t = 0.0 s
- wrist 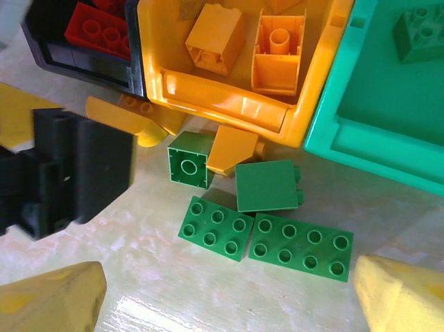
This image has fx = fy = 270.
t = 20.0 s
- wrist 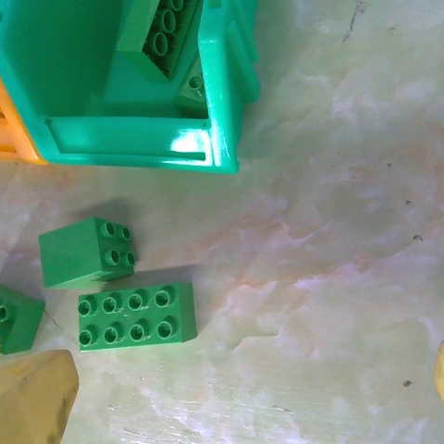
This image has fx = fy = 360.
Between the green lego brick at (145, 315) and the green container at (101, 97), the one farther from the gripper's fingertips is the green container.
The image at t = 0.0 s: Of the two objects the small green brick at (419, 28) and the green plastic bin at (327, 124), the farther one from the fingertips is the small green brick.
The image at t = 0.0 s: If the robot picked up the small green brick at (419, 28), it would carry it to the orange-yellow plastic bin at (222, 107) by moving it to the left in the frame.
